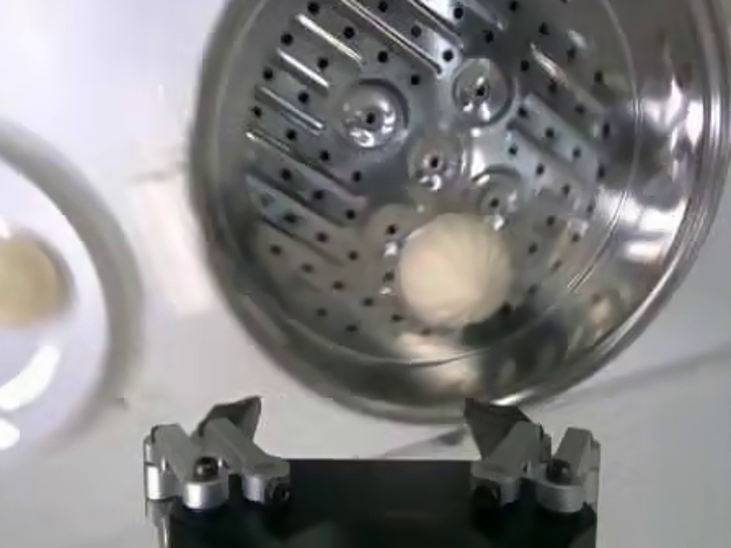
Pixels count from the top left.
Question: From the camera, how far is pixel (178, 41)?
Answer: Around 434 mm

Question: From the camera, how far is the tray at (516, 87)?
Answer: Around 349 mm

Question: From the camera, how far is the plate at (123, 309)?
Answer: Around 491 mm

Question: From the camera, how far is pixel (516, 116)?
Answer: Around 355 mm

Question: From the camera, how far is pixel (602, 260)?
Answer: Around 382 mm

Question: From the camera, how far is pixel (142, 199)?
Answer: Around 466 mm

